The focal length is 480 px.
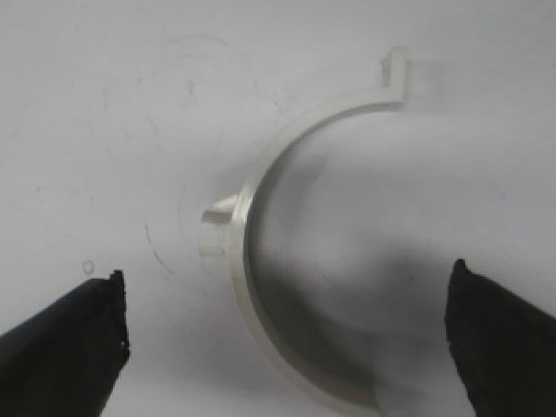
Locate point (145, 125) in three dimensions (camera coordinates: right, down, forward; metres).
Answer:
(-0.056, -0.035, 0.207)

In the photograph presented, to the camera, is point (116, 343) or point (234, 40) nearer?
point (116, 343)

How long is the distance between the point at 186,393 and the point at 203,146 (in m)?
0.10

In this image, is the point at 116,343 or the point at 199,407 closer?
the point at 116,343

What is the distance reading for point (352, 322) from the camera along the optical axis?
202 mm

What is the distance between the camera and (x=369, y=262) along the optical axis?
0.20 m

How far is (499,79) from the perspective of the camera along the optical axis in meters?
0.20

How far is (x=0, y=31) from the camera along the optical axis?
0.21 m

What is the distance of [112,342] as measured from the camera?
0.10 metres

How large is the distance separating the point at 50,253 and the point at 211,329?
0.248 ft

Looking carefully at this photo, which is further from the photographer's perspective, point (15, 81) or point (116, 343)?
point (15, 81)

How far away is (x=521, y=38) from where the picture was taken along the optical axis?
0.656ft

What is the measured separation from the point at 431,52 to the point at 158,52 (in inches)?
4.54

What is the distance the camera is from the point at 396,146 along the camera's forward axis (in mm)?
202

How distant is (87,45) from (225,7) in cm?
6.1

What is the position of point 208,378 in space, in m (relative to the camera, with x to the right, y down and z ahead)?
(-0.029, 0.071, 0.205)

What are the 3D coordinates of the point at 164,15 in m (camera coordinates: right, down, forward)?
(-0.049, -0.082, 0.207)

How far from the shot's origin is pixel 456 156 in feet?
0.66

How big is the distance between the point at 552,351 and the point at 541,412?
0.01 m

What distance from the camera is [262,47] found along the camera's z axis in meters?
0.20

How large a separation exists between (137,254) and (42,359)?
133mm
